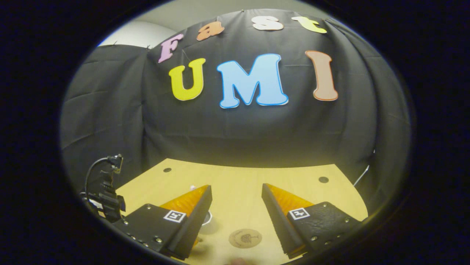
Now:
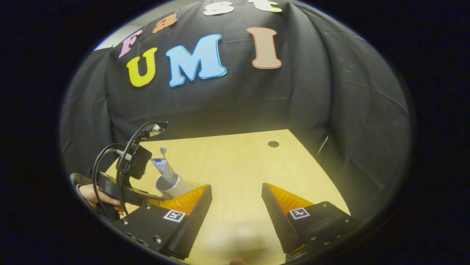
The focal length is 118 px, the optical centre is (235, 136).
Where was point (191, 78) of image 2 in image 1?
[248, 102]
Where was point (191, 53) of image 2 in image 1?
[247, 73]
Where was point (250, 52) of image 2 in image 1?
[312, 81]
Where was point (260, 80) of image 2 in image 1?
[318, 113]
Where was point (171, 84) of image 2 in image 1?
[222, 104]
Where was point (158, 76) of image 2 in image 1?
[206, 92]
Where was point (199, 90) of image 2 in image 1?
[255, 117]
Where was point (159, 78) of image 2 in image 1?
[208, 96]
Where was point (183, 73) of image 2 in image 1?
[238, 94]
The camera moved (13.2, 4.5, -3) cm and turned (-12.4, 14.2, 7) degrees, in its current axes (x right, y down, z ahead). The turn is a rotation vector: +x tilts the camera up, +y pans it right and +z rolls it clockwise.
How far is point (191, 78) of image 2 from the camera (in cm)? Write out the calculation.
Same point in image 1: (248, 102)
Lens distortion: too large to triangulate
Depth ≈ 52.9 cm
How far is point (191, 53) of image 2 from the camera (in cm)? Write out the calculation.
Same point in image 1: (247, 73)
Lens distortion: too large to triangulate
Depth ≈ 45.3 cm
